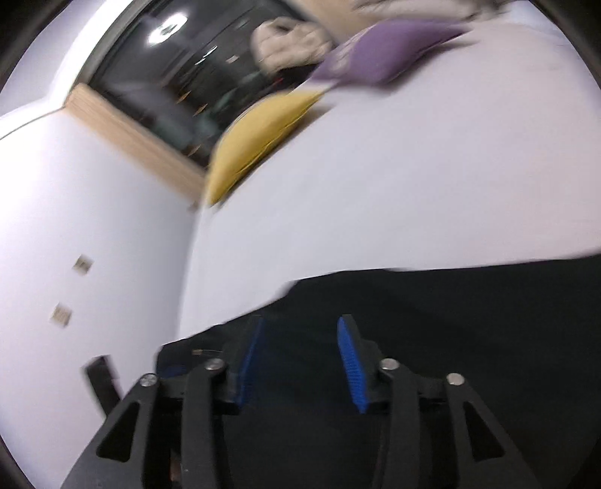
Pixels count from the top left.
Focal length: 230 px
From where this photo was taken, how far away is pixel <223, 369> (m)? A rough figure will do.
Around 0.08 metres.
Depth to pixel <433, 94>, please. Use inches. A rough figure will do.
Around 10 inches.
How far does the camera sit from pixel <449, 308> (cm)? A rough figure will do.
Around 14 centimetres.
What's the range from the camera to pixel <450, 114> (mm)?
Around 209 millimetres.
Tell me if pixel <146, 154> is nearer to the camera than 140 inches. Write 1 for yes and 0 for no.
1
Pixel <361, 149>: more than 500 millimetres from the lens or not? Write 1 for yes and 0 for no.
0
